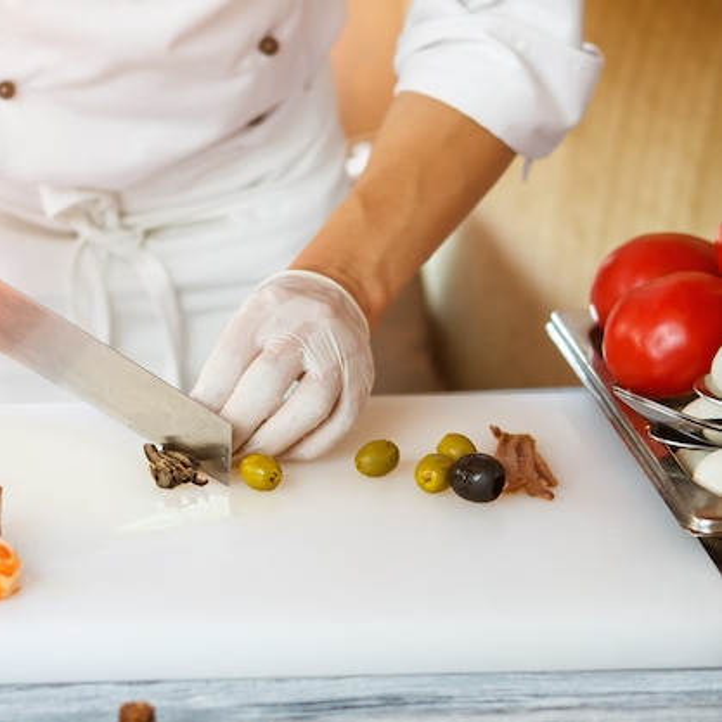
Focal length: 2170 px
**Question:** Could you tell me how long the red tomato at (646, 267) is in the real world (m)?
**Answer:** 0.08

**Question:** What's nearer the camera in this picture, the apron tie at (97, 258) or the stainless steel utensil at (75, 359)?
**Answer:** stainless steel utensil

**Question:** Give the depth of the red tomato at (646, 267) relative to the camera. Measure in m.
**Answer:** 1.29

